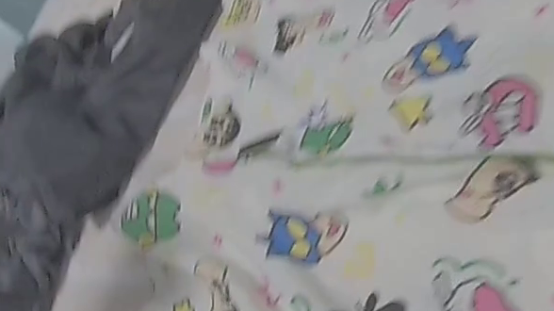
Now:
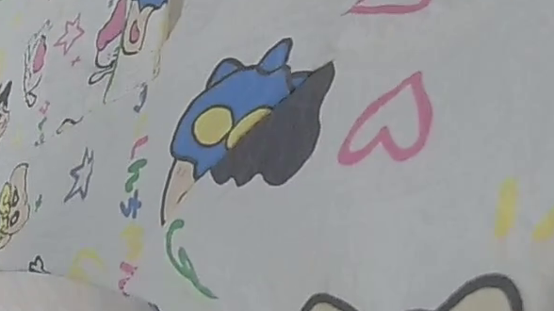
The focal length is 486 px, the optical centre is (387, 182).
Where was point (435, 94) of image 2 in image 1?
moved
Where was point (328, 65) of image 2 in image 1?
moved
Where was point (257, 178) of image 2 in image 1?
moved
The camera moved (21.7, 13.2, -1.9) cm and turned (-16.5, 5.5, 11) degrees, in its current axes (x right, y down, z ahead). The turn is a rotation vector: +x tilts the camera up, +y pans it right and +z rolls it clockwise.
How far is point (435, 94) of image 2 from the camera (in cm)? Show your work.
In image 1: it moved, so can't triangulate
Depth ~ 8.6 cm
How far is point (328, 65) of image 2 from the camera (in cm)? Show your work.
In image 1: it moved, so can't triangulate
Depth ~ 10.6 cm
